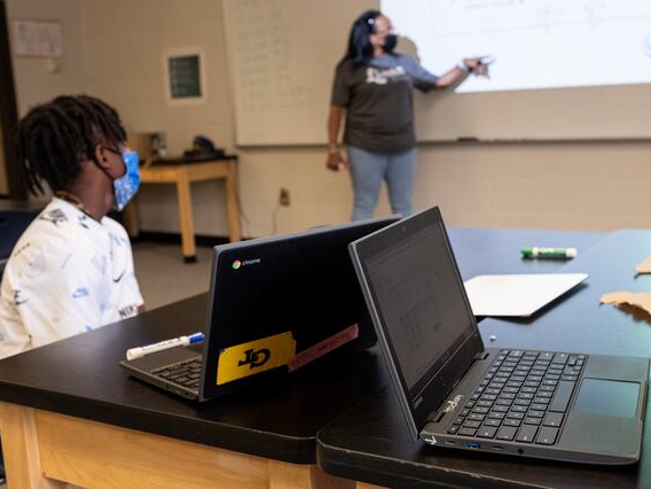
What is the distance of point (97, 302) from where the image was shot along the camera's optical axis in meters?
1.47

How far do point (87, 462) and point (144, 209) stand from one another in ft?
15.8

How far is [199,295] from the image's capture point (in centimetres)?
151

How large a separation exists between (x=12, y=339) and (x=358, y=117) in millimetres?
2726

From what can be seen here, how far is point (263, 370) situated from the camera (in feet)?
3.20

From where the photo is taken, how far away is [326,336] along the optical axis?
1049mm

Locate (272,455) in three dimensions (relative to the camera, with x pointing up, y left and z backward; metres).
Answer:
(-0.24, 0.06, -0.84)

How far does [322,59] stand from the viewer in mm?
4434

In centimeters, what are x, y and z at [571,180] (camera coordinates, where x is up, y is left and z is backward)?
(33, -127, -381)

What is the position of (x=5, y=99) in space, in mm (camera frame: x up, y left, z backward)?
(1055, 2330, -5363)

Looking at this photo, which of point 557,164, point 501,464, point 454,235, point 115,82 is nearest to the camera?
point 501,464

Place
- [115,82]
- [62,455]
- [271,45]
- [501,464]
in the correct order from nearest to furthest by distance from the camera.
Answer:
[501,464]
[62,455]
[271,45]
[115,82]

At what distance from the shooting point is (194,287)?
4.25 metres

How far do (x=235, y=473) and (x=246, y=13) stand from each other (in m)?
4.21

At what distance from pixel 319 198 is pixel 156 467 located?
3.78 meters

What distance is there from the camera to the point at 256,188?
5.01 meters

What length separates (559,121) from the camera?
12.2ft

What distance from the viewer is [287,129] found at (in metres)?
4.72

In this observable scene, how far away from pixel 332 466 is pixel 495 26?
3382 mm

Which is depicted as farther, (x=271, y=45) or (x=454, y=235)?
(x=271, y=45)

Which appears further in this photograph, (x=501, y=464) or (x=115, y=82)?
(x=115, y=82)

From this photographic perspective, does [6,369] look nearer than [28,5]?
Yes

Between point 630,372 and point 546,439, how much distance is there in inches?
10.1
